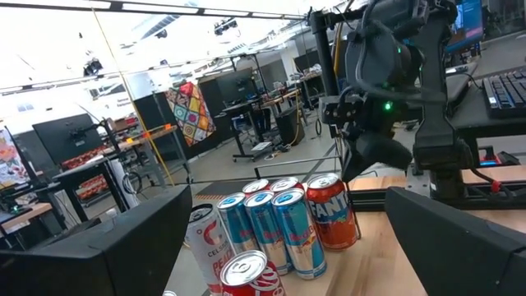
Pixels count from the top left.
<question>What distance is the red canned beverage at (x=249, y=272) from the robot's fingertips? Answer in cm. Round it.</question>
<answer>The gap between the jaw tips and the red canned beverage at (x=249, y=272) is about 21 cm.</answer>
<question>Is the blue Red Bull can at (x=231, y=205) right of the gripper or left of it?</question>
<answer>The side of the gripper that the blue Red Bull can at (x=231, y=205) is on is the left.</answer>
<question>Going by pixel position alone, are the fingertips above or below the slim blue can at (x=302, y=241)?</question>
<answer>In the photo, the fingertips are above the slim blue can at (x=302, y=241).</answer>
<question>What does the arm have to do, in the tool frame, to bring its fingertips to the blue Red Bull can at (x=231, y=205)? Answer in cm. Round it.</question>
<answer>In the end effector's own frame, reaching the blue Red Bull can at (x=231, y=205) takes a move of 7 cm left, 18 cm down and 29 cm forward.</answer>
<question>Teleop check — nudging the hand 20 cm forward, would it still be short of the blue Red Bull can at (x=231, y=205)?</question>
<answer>yep</answer>
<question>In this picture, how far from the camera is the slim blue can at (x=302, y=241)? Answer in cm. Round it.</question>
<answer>The distance from the camera to the slim blue can at (x=302, y=241) is 39 cm.</answer>
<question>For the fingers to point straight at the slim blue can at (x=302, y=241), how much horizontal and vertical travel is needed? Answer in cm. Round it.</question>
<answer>Aiming the tool tip at the slim blue can at (x=302, y=241) without moving forward requires 4 cm right and 21 cm down.</answer>
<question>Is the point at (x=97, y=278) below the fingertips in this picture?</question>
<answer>Yep.</answer>
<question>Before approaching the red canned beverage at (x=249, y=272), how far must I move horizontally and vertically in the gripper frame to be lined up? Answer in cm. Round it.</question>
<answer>The alignment correction needed for the red canned beverage at (x=249, y=272) in the tool frame is 3 cm left and 16 cm down.</answer>
